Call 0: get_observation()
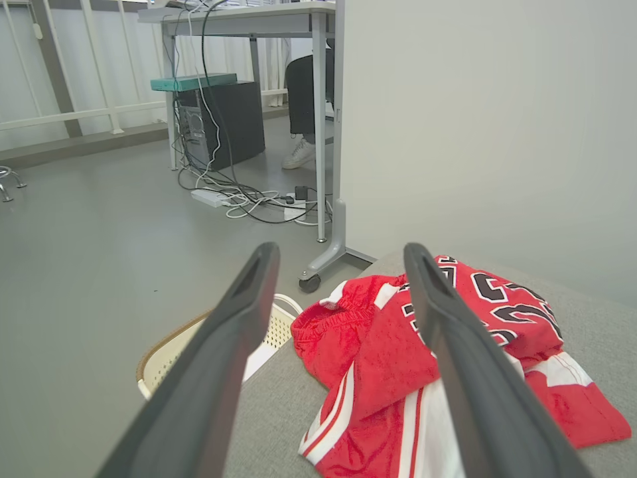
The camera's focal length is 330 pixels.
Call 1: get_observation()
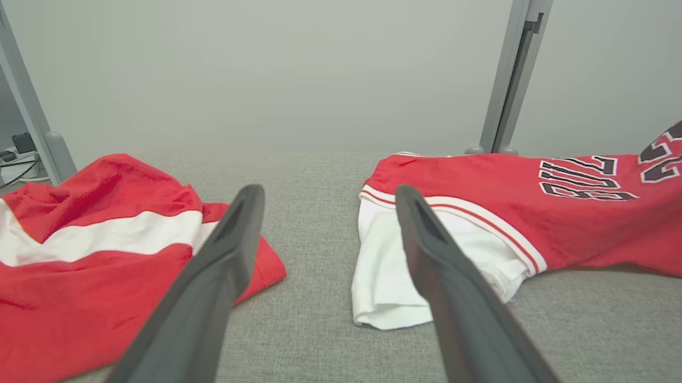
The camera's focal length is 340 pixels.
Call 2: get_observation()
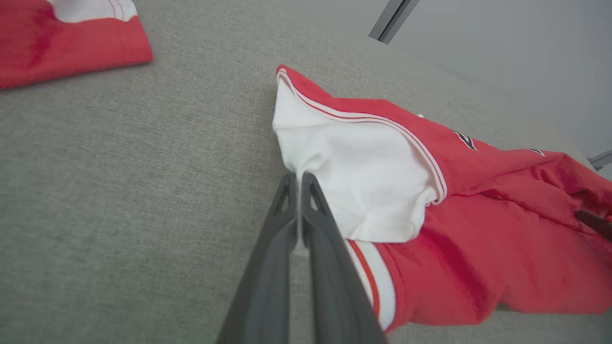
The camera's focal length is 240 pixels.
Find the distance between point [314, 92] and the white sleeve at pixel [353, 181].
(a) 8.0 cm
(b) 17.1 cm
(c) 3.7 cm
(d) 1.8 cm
(a) 8.0 cm
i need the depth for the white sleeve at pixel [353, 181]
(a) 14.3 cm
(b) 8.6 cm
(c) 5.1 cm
(a) 14.3 cm
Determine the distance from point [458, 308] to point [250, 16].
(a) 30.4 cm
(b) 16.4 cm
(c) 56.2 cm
(a) 30.4 cm
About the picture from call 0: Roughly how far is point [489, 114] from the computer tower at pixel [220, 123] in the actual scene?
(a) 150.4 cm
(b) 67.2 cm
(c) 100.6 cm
(a) 150.4 cm
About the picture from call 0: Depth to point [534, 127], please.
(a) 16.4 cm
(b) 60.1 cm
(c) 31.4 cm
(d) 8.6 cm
(b) 60.1 cm
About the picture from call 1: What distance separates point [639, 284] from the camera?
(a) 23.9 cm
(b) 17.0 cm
(a) 23.9 cm
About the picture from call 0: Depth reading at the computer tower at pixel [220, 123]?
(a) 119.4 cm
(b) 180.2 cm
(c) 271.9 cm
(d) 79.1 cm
(b) 180.2 cm
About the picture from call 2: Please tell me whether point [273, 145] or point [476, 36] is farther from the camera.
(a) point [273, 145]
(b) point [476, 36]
(b) point [476, 36]
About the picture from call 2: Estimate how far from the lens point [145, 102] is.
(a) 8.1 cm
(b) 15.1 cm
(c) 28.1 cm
(b) 15.1 cm
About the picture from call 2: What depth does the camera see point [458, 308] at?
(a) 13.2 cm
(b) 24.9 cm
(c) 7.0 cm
(a) 13.2 cm
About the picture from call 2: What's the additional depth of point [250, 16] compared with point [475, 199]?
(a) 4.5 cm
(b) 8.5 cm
(a) 4.5 cm
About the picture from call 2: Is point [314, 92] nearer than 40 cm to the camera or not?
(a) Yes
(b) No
(a) Yes
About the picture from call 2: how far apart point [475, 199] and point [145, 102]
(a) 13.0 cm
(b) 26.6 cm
(b) 26.6 cm
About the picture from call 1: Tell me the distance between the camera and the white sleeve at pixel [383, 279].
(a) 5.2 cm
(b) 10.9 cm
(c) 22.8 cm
(c) 22.8 cm
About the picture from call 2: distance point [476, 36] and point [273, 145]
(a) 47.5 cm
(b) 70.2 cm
(b) 70.2 cm
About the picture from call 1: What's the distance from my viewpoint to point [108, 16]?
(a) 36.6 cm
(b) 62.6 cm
(b) 62.6 cm
